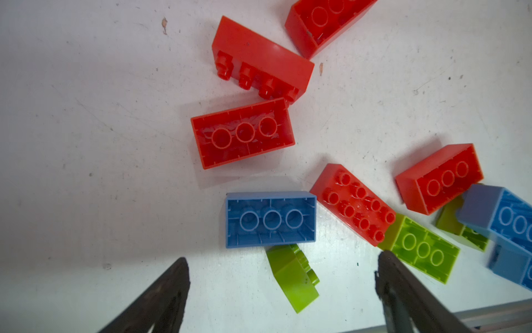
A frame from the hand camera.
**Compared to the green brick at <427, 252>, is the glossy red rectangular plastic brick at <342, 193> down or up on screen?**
up

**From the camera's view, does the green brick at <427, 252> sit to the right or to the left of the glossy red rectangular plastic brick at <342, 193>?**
right

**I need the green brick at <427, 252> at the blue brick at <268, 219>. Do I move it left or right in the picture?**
left

